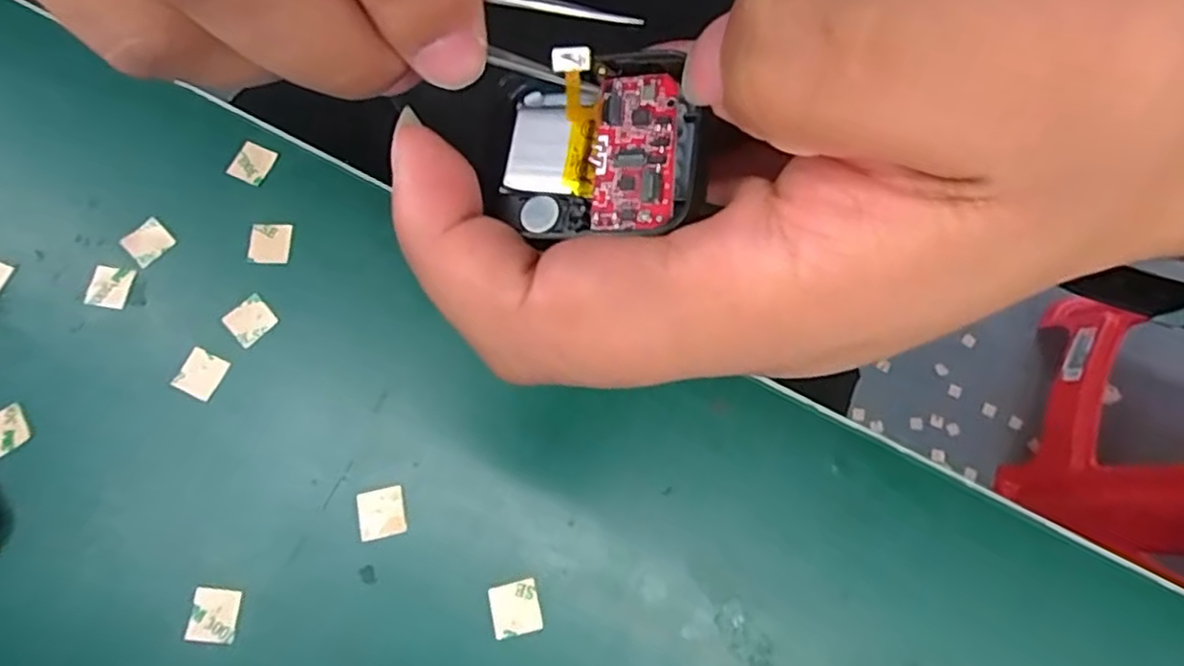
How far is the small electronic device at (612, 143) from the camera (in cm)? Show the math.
Opposite edges: (507, 148), (702, 148)
Physical span ≈ 3.5 cm
Span in pixels = 702 - 507 = 195 px
Focal length ≈ 690 px
Depth = focal length · physical span / span in pixels = 690 · 3.5 / 195 = 12.4 cm
